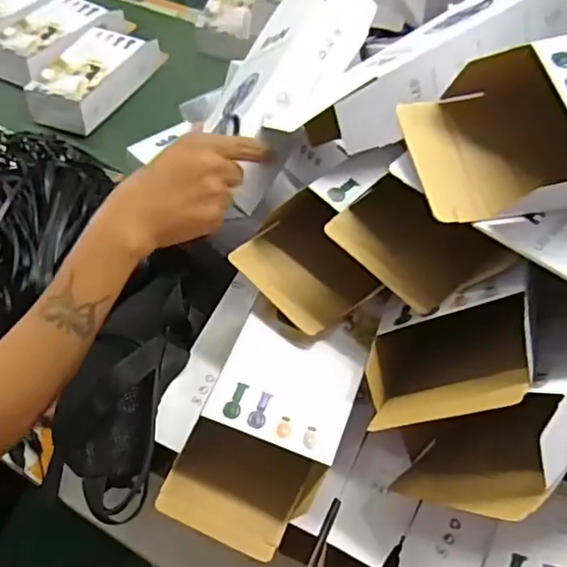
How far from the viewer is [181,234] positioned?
0.430 metres

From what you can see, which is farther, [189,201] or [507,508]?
[189,201]

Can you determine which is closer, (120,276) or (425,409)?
(425,409)

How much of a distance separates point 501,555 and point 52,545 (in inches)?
37.49

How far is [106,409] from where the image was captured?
0.434 m

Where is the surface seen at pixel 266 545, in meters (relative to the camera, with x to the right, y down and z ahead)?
(-0.013, 0.189, 0.388)

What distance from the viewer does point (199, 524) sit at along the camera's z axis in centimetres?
39.3

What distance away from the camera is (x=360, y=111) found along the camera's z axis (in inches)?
17.01

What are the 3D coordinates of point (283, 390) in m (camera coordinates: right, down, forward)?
(-0.002, 0.079, 0.411)

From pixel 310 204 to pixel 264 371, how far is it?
0.443ft

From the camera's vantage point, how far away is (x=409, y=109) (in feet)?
1.352

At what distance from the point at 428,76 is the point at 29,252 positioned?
0.397 metres

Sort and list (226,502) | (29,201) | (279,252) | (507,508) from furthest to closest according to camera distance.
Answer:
1. (29,201)
2. (279,252)
3. (226,502)
4. (507,508)

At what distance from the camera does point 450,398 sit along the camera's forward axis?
38.4cm

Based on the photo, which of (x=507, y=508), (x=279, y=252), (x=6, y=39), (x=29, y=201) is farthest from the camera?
(x=6, y=39)

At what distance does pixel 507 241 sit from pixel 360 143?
5.02 inches

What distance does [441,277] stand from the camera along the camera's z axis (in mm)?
442

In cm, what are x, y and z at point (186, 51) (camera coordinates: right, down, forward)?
(-16.2, -35.9, 92.7)

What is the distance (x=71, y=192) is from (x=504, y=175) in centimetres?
44.3

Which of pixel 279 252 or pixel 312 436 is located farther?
pixel 279 252

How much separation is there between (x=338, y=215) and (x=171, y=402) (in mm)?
194

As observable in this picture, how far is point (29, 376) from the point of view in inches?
15.08

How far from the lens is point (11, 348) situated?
38.6cm
